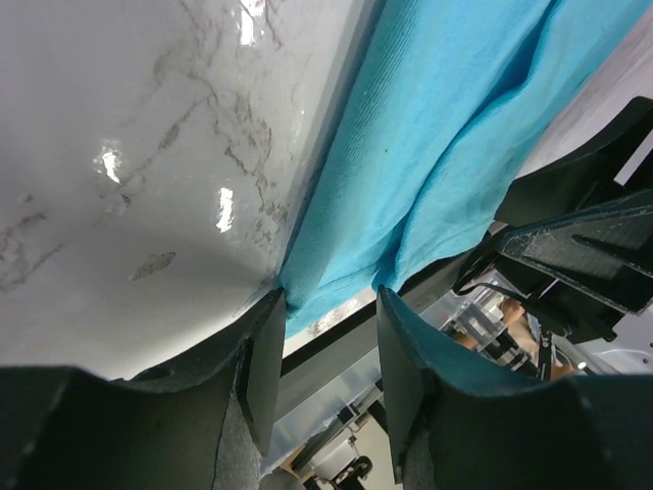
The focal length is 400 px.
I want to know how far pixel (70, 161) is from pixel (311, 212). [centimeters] Approximately 7.0 centimeters.
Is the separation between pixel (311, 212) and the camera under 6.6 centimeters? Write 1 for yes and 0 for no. 0
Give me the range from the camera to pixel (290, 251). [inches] Approximately 5.5 inches.
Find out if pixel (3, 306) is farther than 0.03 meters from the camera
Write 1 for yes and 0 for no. 1
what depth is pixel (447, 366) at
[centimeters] Approximately 7.6 centimeters.
